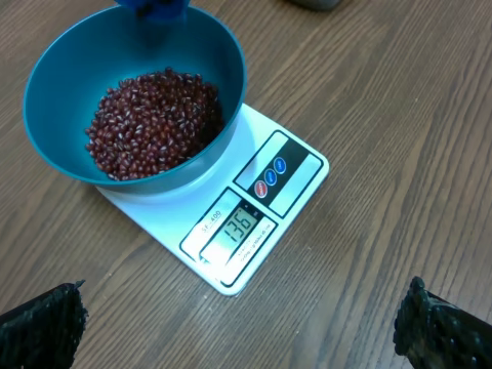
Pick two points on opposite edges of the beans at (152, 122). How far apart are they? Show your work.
True size ≈ 11.8 cm
Opposite edges: (89, 140), (220, 105)
Size in the image = √((220 − 89)² + (140 − 105)²) = 136 px
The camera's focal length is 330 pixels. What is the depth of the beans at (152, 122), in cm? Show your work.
Distance = focal length × true size ÷ size in the image = 330 × 11.8 ÷ 136 = 28.6 cm
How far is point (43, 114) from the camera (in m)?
0.253
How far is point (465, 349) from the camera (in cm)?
7.0
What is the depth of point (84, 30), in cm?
27.2
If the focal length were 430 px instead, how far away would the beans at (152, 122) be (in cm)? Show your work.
Distance = focal length × true size ÷ size in the image = 430 × 11.8 ÷ 136 = 37.3 cm
